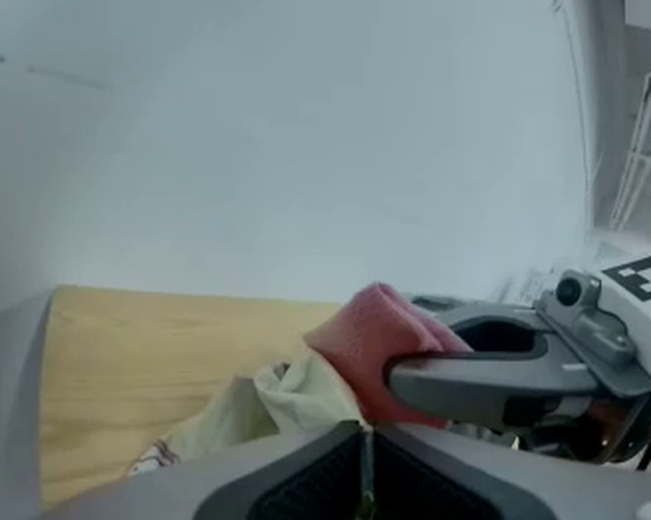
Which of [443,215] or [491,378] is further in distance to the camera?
[443,215]

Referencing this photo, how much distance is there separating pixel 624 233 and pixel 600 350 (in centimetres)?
628.4

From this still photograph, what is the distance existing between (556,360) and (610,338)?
3.1cm

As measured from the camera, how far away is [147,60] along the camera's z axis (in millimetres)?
310

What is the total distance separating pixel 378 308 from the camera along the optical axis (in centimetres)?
13.7

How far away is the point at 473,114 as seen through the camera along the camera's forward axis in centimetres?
73.2

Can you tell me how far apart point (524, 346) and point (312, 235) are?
0.456 m

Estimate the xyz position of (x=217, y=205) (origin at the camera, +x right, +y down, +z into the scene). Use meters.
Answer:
(-0.164, -0.083, 0.445)

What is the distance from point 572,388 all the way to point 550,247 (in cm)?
257.6

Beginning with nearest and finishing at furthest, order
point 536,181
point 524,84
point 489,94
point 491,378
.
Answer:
point 491,378 → point 489,94 → point 524,84 → point 536,181

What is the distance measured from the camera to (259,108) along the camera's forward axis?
41.9cm

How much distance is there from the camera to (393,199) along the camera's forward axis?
672 millimetres

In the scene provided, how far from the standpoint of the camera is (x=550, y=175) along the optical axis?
1.391 meters

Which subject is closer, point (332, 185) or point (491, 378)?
point (491, 378)

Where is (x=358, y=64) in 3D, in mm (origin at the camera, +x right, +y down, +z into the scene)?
(50, -348, 477)

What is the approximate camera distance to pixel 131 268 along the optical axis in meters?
0.402

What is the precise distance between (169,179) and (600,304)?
475 mm

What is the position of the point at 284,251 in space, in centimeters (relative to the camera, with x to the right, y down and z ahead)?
(-7.5, -1.7, 55.2)

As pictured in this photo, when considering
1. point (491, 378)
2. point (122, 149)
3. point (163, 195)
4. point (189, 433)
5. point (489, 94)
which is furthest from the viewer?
point (489, 94)

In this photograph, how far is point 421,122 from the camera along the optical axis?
2.046 ft

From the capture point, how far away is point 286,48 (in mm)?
402

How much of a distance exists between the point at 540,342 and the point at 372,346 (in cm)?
9.8
